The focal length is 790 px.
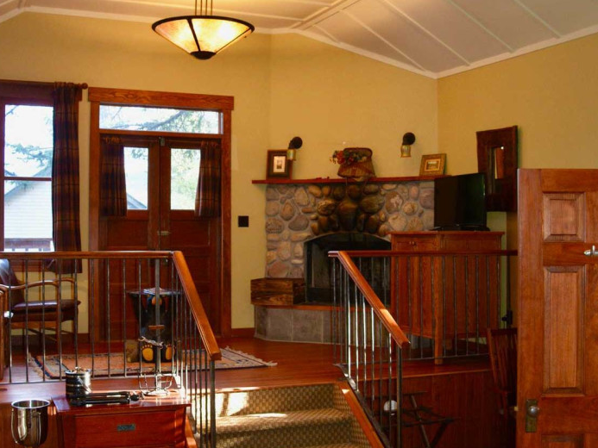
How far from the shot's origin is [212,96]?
822 cm

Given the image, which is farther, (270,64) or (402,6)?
(270,64)

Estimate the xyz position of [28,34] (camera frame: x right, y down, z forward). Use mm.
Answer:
(-2603, -1828, 7589)

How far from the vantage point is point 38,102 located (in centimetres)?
764

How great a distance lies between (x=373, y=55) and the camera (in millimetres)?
8216

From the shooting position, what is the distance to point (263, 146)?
8479 mm

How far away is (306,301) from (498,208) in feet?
7.36

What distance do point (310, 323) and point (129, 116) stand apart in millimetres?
2759

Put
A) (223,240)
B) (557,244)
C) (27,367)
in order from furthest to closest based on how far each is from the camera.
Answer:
(223,240), (27,367), (557,244)

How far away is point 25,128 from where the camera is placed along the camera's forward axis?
7.63 metres

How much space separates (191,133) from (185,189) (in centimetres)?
58

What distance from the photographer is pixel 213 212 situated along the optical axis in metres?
8.23

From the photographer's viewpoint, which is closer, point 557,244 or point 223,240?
point 557,244

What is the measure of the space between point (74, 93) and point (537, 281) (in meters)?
5.32

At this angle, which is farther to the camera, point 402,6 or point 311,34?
point 311,34

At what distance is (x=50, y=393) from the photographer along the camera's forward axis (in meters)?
5.35

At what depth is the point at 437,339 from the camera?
659cm

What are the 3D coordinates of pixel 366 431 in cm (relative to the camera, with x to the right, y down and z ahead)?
(45, 139, 533)

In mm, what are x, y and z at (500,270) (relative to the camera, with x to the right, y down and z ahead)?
(1717, 394, 6813)

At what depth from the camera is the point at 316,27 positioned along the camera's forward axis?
818 centimetres

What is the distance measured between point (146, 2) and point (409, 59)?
2.62 metres

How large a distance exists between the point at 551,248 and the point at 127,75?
17.4ft

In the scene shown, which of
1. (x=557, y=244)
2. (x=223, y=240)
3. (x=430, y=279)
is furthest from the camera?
(x=223, y=240)
